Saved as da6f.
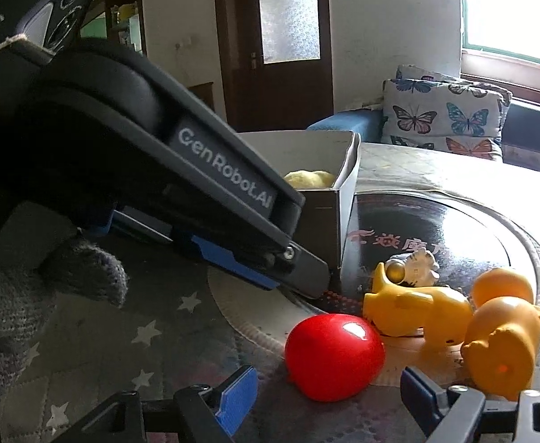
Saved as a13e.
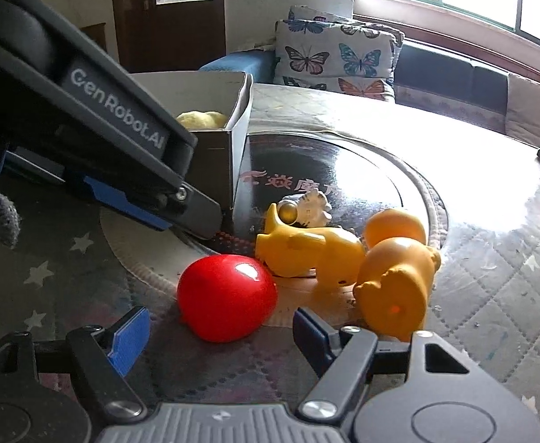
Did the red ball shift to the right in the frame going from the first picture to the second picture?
no
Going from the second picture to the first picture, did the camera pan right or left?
left
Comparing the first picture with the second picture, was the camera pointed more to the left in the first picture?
yes
